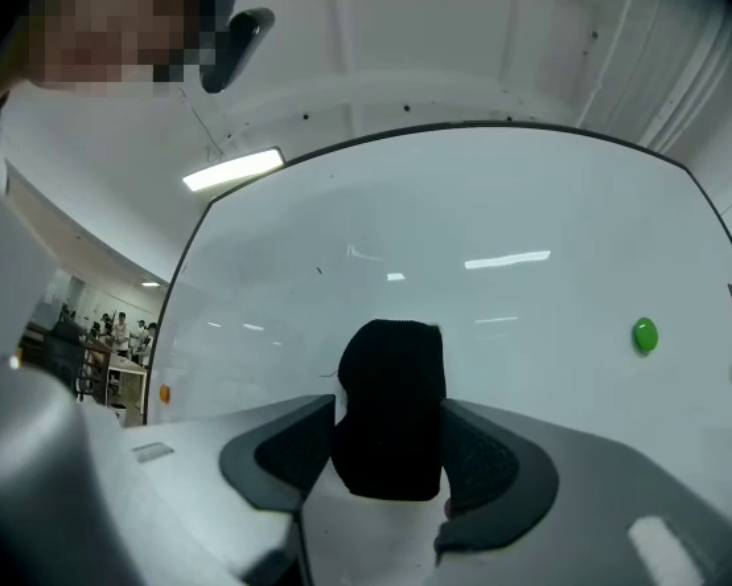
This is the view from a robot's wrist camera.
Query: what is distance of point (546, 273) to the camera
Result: 13.2 cm
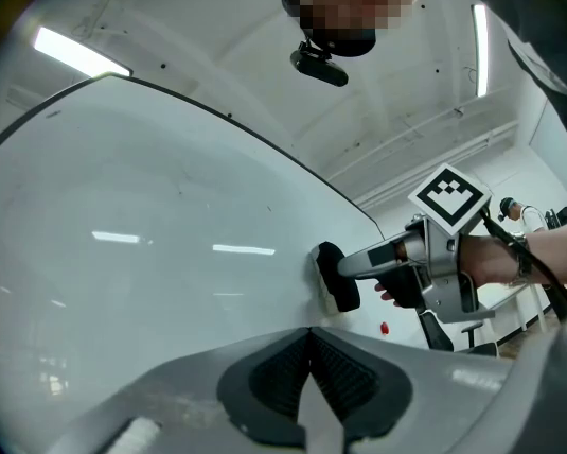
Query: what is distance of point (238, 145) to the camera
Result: 32.0 cm
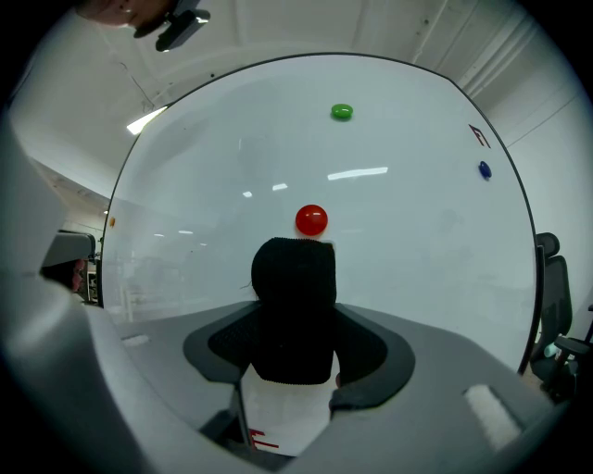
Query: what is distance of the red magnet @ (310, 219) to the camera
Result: 12.4 cm
